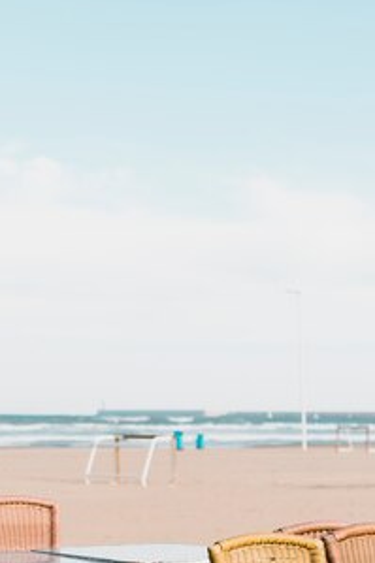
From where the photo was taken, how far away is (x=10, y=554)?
7228mm

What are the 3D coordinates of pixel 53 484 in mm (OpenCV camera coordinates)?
(-2606, 3967, 32818)

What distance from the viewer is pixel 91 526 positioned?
2147 cm

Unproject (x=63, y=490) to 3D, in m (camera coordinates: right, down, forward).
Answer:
(-2.26, 3.80, 30.61)

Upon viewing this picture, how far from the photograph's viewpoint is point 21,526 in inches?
316

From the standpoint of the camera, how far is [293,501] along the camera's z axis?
91.9 ft

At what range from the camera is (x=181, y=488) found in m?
31.3

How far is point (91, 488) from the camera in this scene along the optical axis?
31.2 meters

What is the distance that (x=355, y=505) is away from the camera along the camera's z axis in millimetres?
26895

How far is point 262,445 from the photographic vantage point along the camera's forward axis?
60151mm

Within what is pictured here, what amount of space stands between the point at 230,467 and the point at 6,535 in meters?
33.1

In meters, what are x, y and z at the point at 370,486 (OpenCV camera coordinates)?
(3.45, 3.88, 32.09)

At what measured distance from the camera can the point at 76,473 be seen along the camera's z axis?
37733 mm
